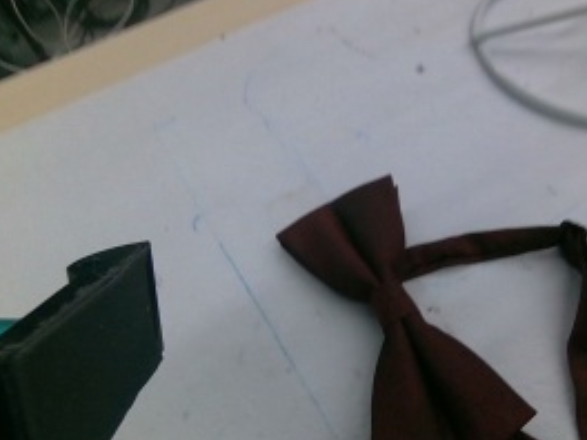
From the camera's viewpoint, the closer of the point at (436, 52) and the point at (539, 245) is the point at (539, 245).
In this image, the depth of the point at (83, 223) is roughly 24.2 cm.
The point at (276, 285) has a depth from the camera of 21.1 cm.
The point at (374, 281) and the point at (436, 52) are 15.9 cm apart.
